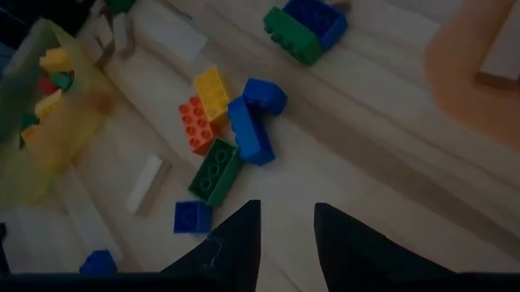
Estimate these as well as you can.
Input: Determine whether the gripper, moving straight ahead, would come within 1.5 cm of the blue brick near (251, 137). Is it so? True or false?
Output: False
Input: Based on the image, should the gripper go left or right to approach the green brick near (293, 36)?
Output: right
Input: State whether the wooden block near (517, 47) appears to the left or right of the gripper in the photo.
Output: right
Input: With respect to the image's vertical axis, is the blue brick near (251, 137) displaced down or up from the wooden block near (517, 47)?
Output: down
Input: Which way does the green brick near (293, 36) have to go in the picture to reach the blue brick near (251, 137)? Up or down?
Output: down
